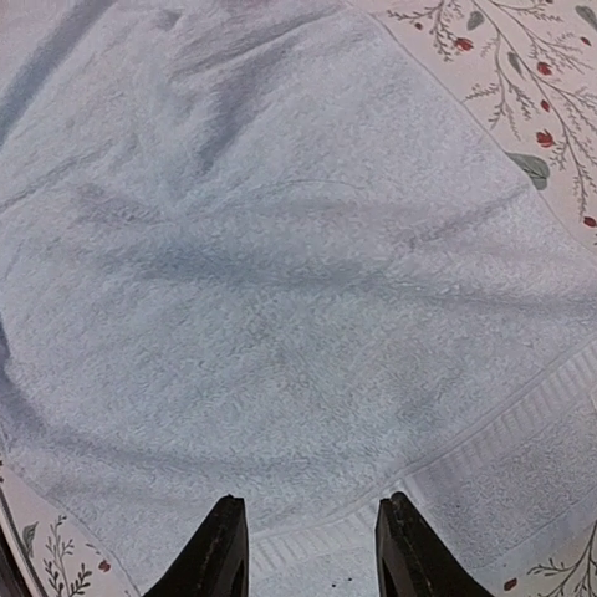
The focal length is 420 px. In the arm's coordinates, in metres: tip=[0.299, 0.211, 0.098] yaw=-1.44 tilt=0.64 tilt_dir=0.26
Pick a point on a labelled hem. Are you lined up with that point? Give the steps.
Labelled hem: pixel (529, 467)
Going straight down, the gripper lands at: (330, 449)
Gap right in the image ≈ 0.096 m
Gap up in the image ≈ -0.017 m
Image right, in the arm's axes = (cos(yaw), sin(yaw)) = (cos(-1.44), sin(-1.44)) = (0.130, -0.991)
Image up, in the arm's axes = (-sin(yaw), cos(yaw)) = (0.991, 0.130)
Move = gap right × image right + gap up × image up = 0.096 × (0.130, -0.991) + (-0.017) × (0.991, 0.130) = (-0.004, -0.097) m
Target = tip + move = (0.299, 0.211) + (-0.004, -0.097) = (0.295, 0.114) m
Distance to move = √((-0.004)² + (-0.097)²) = 0.097 m
Lined up (within 0.02 m)? 0.097 ≥ 0.02, so no
